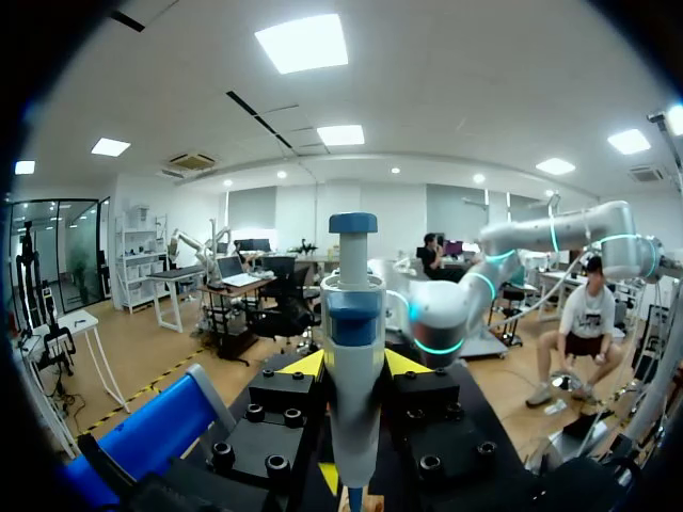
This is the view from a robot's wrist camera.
**The spot at pixel (511,186) vs the spot at pixel (290,145), which is nearer the lens? Reply in plain English.**
Pretty sure it's the spot at pixel (290,145).

**how far away is the spot at pixel (501,153) from the camera in this shot
[centimetres] Reply in plain English.**
I'd say 272 centimetres.

**Which lies at a shorter distance from the camera: the spot at pixel (234,197) or the spot at pixel (218,397)? Reply in plain English.**
Going with the spot at pixel (218,397).

**does the camera sit more than 400 centimetres from the spot at pixel (292,118)
True or false?**
False.

**Tell me the distance between the camera and the spot at pixel (232,258). [centimetres] Reply in plain English.**
Roughly 216 centimetres.

**Say how far the spot at pixel (511,186) is from the spot at pixel (232,258). [centimetres] Reply in plain English.**
Looks like 567 centimetres.

